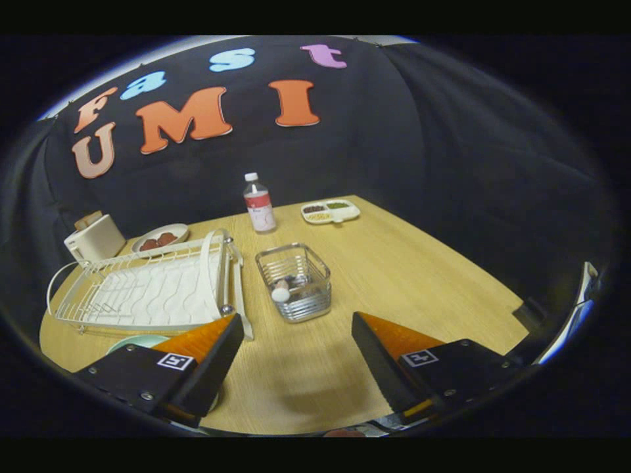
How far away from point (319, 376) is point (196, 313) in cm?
22.6

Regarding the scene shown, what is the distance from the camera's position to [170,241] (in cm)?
52.5

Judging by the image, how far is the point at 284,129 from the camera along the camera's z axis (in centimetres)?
62.7

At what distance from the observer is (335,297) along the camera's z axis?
1.076 feet

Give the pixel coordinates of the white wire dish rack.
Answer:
(152,288)

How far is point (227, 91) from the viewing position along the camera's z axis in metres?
0.501

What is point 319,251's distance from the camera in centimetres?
45.6

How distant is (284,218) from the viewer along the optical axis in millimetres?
638

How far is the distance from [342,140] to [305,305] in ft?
2.156

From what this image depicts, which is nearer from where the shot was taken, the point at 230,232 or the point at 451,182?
the point at 230,232

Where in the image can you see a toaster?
[94,239]

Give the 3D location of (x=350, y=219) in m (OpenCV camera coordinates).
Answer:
(0.099, -0.054, 0.595)

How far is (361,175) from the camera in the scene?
0.780 metres

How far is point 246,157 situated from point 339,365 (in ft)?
2.281

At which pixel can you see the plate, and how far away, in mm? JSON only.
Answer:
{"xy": [139, 341], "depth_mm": 197}

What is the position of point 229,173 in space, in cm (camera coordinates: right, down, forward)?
(-28.5, -25.0, 65.6)

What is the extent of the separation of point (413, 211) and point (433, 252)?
562mm

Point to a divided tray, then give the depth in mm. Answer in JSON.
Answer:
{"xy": [330, 211], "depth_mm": 603}

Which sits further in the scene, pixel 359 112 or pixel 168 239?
pixel 359 112

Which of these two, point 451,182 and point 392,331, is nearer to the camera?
point 392,331

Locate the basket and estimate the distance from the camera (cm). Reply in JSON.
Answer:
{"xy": [294, 281], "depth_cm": 33.7}

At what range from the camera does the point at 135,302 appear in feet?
0.973

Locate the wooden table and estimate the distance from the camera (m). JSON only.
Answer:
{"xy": [389, 276], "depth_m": 0.360}
